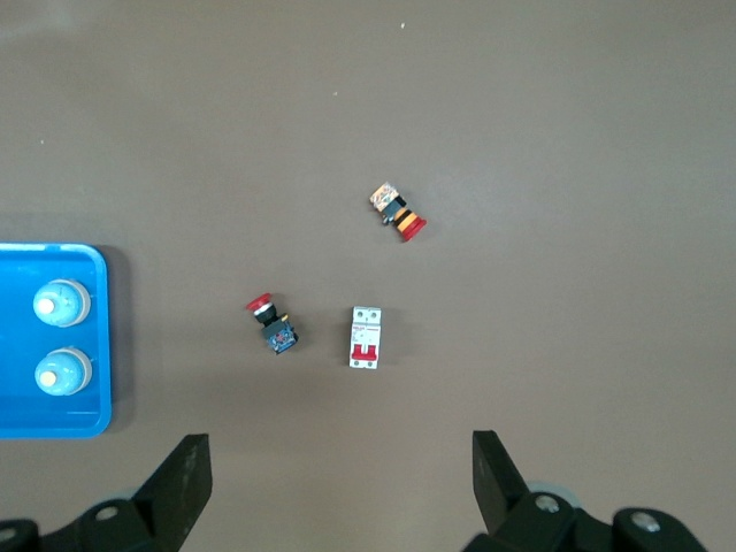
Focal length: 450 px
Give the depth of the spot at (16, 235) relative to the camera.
60.9 cm.

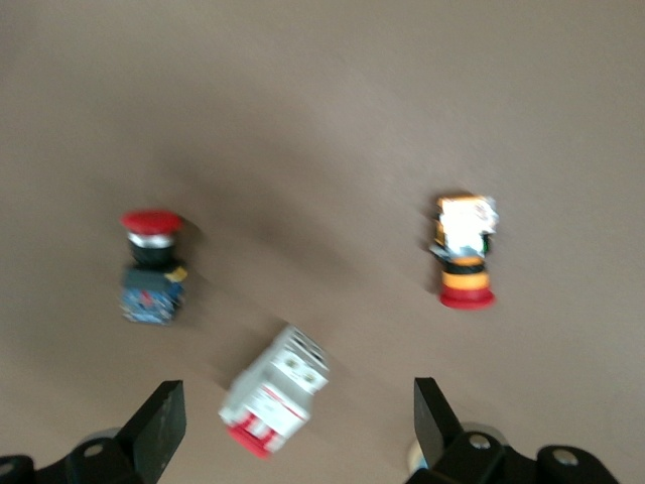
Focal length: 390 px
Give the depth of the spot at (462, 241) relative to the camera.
26.2 cm.

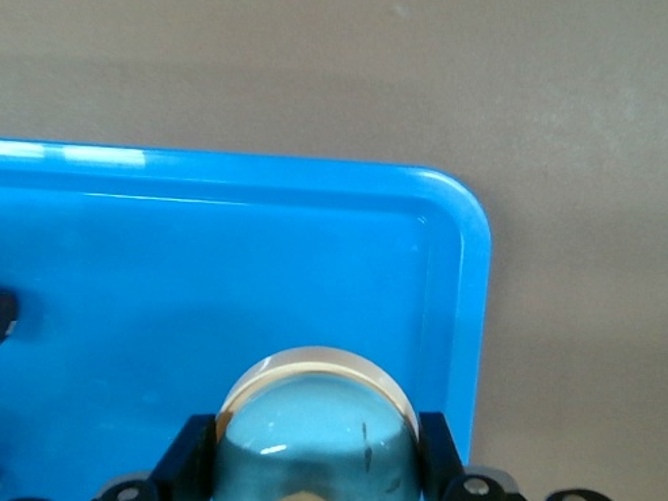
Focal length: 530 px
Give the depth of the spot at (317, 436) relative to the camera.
13.4 cm.

